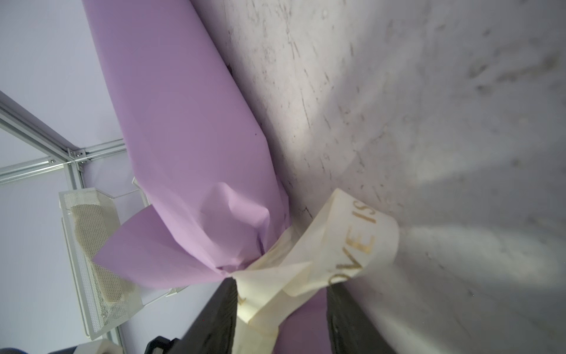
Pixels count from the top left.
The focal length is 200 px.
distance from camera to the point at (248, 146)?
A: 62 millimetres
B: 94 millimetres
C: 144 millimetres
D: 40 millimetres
C
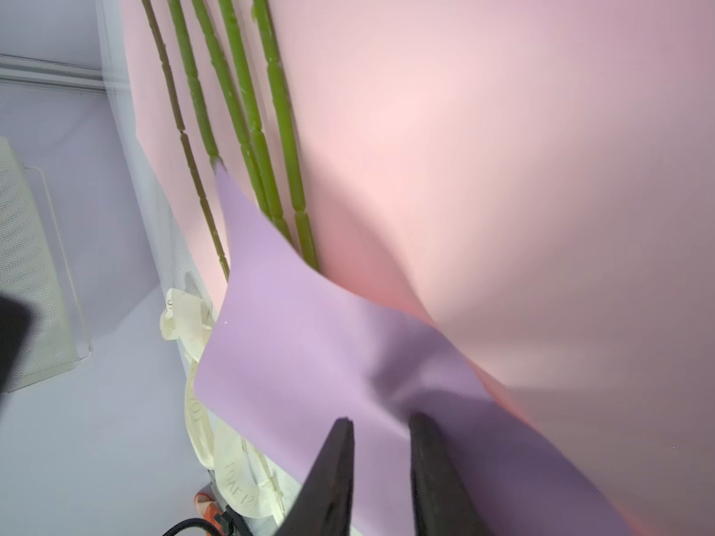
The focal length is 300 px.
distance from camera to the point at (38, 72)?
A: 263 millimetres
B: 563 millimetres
B
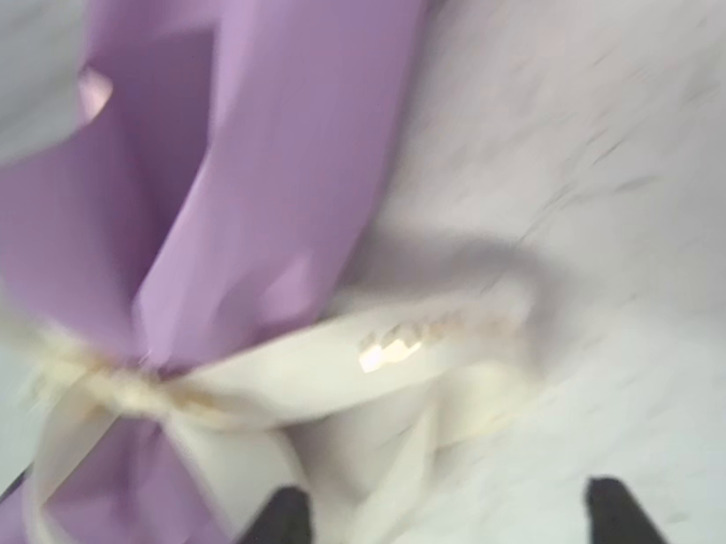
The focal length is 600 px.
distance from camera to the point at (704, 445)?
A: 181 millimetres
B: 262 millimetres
A
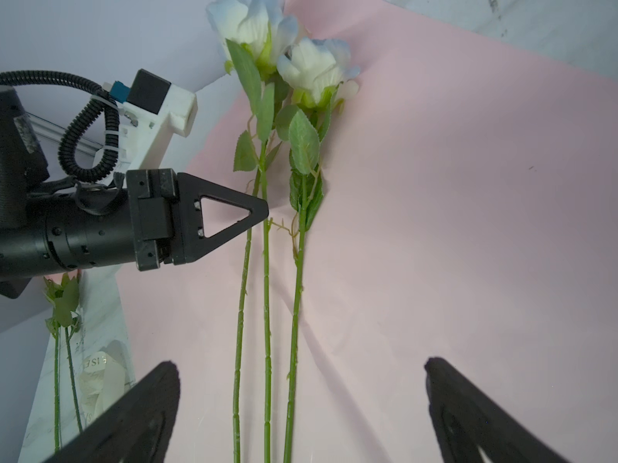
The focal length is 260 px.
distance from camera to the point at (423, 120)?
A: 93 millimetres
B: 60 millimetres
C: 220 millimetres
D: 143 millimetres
C
